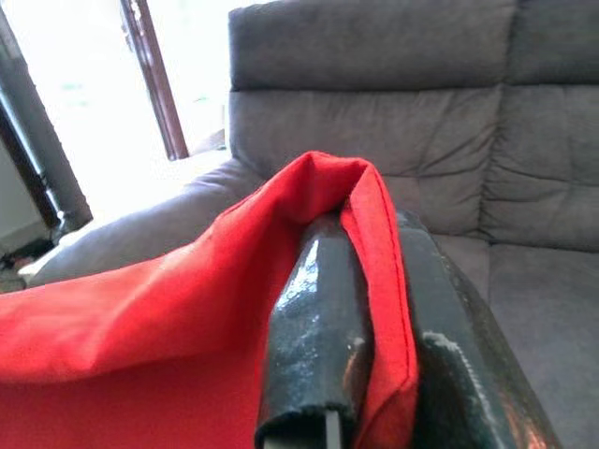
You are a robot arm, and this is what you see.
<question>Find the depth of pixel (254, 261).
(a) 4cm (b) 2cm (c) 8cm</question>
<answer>(c)</answer>
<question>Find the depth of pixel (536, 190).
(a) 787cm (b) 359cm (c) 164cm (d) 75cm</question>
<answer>(d)</answer>
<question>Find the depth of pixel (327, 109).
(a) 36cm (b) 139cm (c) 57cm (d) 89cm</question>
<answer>(d)</answer>
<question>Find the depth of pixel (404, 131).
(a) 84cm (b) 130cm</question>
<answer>(a)</answer>
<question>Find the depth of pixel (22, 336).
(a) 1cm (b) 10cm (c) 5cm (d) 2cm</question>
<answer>(b)</answer>
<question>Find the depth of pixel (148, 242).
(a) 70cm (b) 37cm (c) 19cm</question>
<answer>(a)</answer>
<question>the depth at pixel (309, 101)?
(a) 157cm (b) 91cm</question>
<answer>(b)</answer>
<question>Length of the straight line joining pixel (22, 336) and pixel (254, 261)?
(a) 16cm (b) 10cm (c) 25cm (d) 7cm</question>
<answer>(d)</answer>
